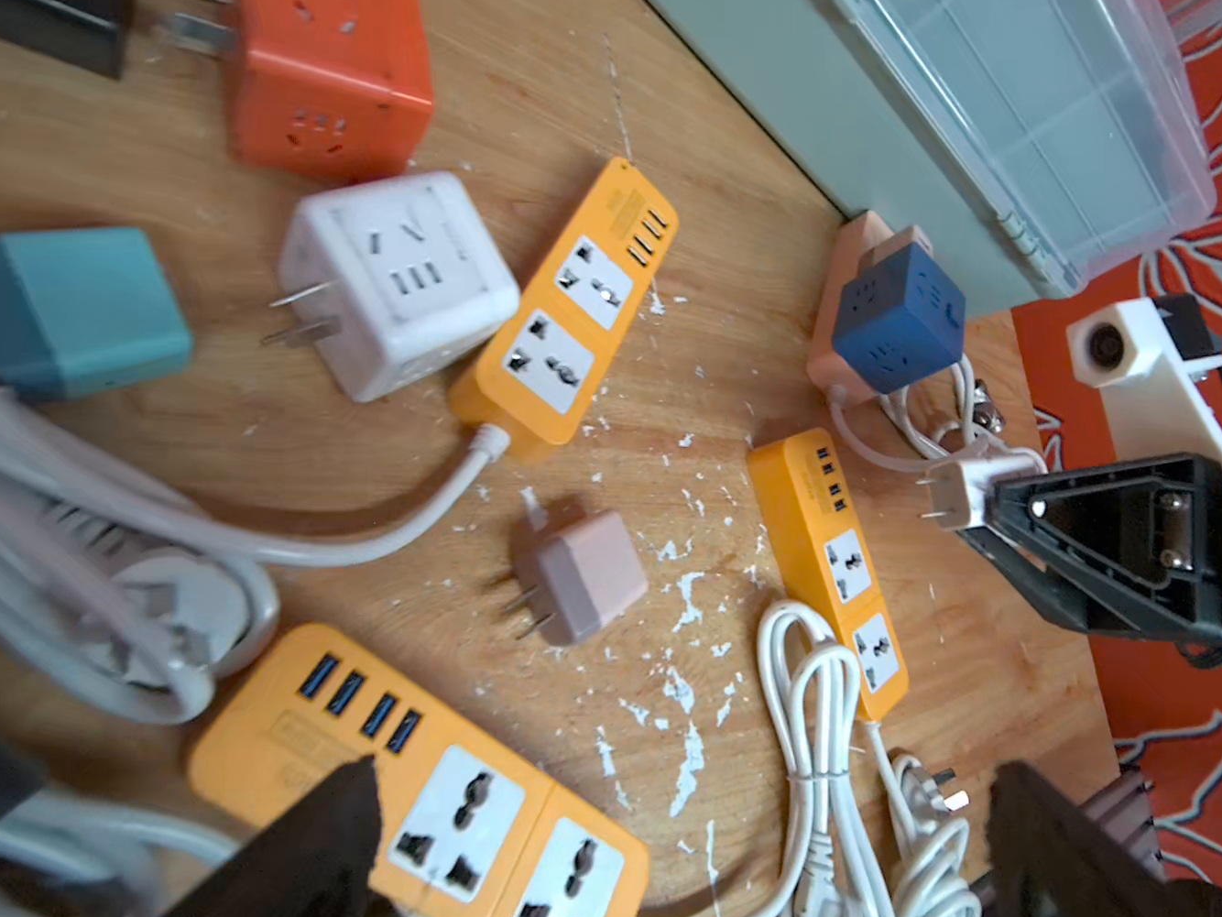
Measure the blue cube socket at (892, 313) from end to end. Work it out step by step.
Real size: about 7.6 cm
Edges: (861, 275), (938, 371)
Size in the image = sqrt((938 - 861)^2 + (371 - 275)^2) = 123 px
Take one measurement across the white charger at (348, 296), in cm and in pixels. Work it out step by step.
Real size: about 8.2 cm
Edges: (270, 340), (482, 222)
Size in the image = sqrt((482 - 270)^2 + (340 - 222)^2) = 243 px
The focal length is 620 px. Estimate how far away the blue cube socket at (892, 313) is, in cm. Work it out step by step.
Depth = focal length * real size / size in the image = 620 * 7.6 / 123 = 38.3 cm
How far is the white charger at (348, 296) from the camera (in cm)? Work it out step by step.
Depth = focal length * real size / size in the image = 620 * 8.2 / 243 = 20.9 cm
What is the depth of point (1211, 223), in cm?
63.0
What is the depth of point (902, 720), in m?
0.41
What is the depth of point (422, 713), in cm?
20.1
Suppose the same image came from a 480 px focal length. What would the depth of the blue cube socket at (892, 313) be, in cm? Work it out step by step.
Depth = focal length * real size / size in the image = 480 * 7.6 / 123 = 29.7 cm
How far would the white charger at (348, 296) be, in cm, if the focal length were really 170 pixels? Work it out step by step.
Depth = focal length * real size / size in the image = 170 * 8.2 / 243 = 5.7 cm
